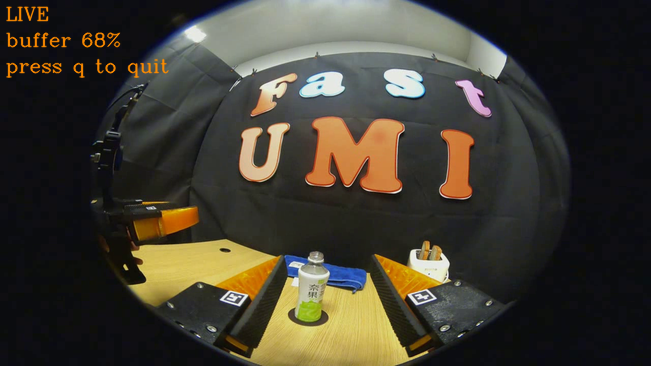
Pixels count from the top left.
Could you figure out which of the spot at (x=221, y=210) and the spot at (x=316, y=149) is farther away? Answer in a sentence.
Depth comparison of the spot at (x=221, y=210) and the spot at (x=316, y=149): the farther is the spot at (x=221, y=210).
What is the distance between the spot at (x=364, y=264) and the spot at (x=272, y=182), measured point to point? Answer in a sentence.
The distance from the spot at (x=364, y=264) to the spot at (x=272, y=182) is 21.5 inches.
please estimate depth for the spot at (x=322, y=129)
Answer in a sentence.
The range from the camera to the spot at (x=322, y=129) is 25.8 inches.
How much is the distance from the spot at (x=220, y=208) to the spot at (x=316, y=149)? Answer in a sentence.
The direct distance between the spot at (x=220, y=208) and the spot at (x=316, y=149) works out to 24.6 inches.
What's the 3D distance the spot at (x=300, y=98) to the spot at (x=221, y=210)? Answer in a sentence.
The straight-line distance between the spot at (x=300, y=98) and the spot at (x=221, y=210) is 31.8 inches.
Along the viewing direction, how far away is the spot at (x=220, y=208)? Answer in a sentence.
The estimated depth of the spot at (x=220, y=208) from the camera is 29.8 inches.
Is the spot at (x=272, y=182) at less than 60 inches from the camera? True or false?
true
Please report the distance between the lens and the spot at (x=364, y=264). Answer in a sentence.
In camera coordinates, the spot at (x=364, y=264) has a depth of 21.7 inches.
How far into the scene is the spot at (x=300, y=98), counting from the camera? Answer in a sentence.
Seen from the camera, the spot at (x=300, y=98) lies at a depth of 29.3 inches.
